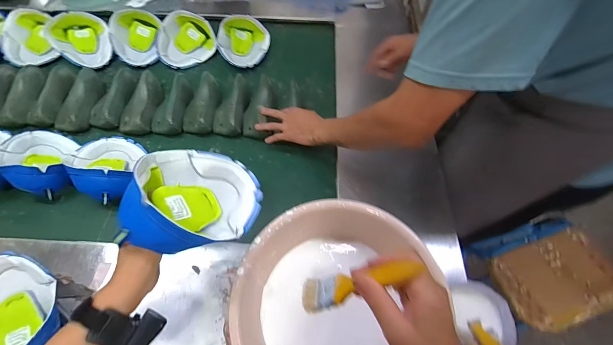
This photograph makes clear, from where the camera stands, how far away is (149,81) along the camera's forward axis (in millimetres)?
782

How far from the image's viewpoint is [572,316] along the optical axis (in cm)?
74.2

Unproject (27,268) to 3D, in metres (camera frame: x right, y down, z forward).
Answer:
(-0.446, 0.153, 0.467)

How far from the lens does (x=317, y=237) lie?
21.54 inches

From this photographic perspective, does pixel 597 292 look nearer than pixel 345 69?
Yes

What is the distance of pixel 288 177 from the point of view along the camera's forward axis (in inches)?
26.95

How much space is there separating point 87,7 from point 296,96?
92.1 cm

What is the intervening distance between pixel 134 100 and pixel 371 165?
631 mm

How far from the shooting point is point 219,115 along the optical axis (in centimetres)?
76.5

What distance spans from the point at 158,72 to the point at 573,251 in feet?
4.306

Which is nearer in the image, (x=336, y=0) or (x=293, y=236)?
(x=293, y=236)

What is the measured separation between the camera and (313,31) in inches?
38.81

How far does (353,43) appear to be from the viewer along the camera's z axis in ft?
4.271

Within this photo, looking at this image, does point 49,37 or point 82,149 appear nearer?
point 82,149

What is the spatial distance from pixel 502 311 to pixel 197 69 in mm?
941

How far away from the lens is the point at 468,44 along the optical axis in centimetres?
32.6

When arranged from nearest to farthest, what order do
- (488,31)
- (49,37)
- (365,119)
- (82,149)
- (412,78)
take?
1. (488,31)
2. (412,78)
3. (365,119)
4. (82,149)
5. (49,37)

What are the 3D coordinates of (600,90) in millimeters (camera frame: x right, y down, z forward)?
(379, -106, 376)

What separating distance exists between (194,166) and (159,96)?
483 mm

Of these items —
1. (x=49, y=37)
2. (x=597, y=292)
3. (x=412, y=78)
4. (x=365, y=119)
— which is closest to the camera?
(x=412, y=78)

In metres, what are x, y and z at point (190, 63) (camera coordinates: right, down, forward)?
(-0.361, -0.337, 0.908)

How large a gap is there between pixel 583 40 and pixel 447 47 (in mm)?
165

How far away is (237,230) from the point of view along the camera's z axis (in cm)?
40.7
